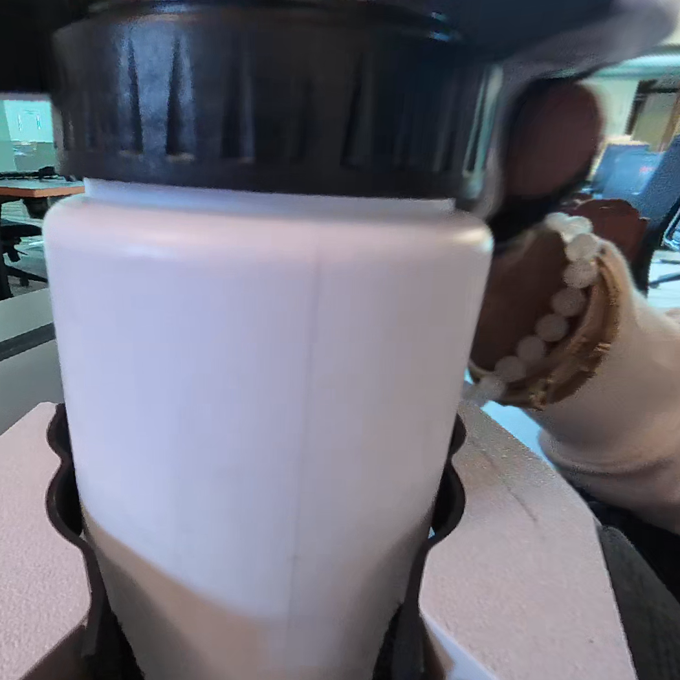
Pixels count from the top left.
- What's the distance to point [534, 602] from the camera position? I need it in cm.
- It's about 7.2 cm away.
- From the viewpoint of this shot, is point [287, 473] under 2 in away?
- no
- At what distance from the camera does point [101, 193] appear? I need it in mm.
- Its depth is about 69 mm.
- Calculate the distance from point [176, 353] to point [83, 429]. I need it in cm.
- Around 2.5 cm, point to point.
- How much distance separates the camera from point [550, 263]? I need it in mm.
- The camera is 199 mm from point [550, 263].
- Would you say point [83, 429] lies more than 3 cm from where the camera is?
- yes
